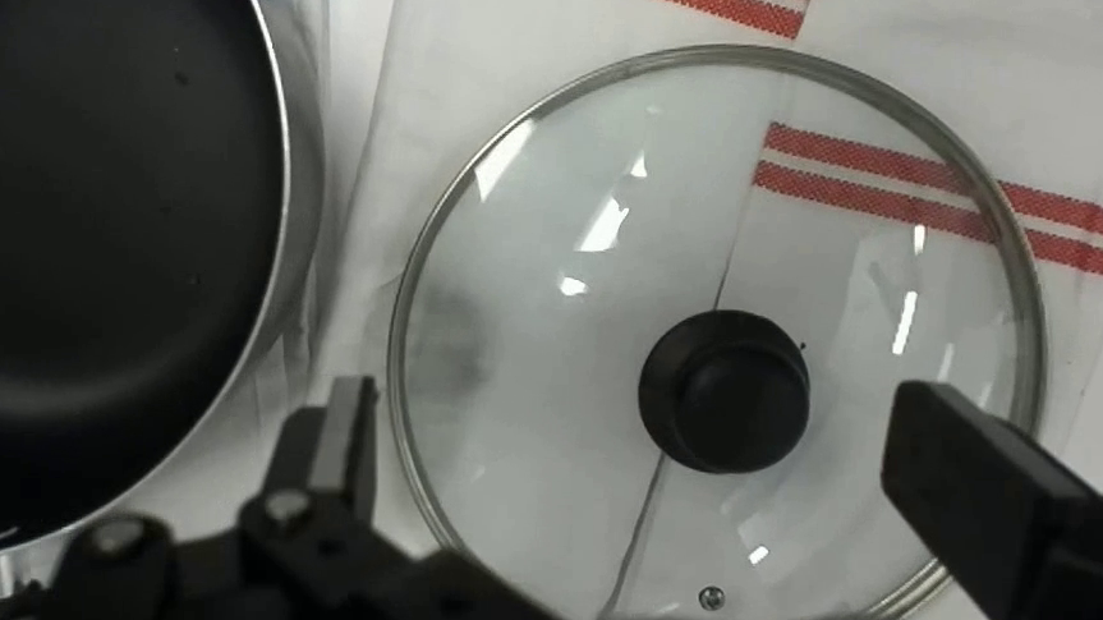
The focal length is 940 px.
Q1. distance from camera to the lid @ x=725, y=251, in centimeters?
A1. The depth is 36.8cm.

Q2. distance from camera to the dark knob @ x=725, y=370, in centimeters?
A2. The depth is 33.0cm.

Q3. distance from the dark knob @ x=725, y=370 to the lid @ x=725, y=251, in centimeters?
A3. I'd say 5.9cm.

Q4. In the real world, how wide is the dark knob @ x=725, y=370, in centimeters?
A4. Maybe 5.8cm.

